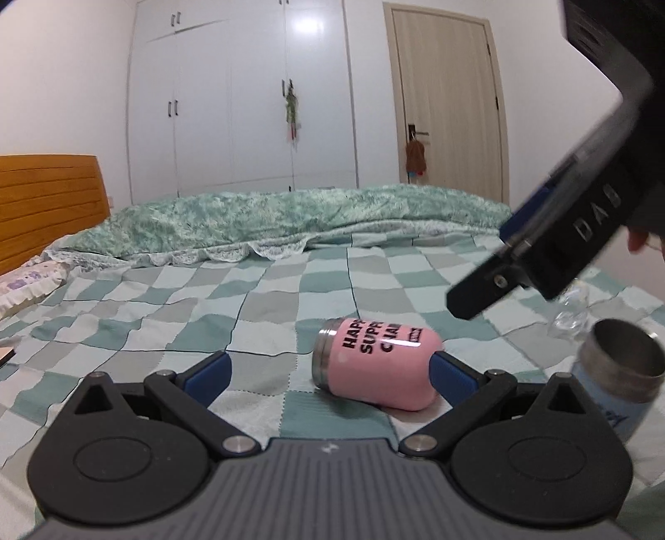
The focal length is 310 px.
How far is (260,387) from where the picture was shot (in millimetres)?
307

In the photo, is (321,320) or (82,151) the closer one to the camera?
(321,320)

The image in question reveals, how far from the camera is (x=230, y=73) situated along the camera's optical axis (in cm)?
174.9

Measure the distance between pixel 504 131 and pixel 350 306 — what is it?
7.499 ft

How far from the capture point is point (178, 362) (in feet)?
1.187

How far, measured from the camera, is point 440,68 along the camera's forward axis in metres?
1.802

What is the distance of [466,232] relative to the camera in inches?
35.35

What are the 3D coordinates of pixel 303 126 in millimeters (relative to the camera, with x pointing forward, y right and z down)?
(1909, -195, -1015)

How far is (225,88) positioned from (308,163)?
2.729 feet

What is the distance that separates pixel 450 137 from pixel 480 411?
2318 mm

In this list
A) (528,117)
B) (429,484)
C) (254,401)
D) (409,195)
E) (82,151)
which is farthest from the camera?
(528,117)

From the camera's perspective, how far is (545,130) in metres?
1.563

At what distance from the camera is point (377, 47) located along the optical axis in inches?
68.76

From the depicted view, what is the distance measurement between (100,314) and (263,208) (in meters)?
0.651

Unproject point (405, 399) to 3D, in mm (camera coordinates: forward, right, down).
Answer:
(253, 64, 107)

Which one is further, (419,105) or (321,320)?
(419,105)

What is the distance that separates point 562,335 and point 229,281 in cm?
65.3

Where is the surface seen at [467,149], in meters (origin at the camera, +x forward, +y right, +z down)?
(2.000, 0.992, -0.946)

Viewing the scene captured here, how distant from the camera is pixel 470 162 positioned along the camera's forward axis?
79.90 inches

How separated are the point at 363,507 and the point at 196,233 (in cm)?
104.7

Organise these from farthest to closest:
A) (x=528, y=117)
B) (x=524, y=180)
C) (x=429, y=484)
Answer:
1. (x=524, y=180)
2. (x=528, y=117)
3. (x=429, y=484)

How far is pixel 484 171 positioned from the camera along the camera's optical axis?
2055 millimetres

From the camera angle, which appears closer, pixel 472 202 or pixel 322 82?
pixel 472 202
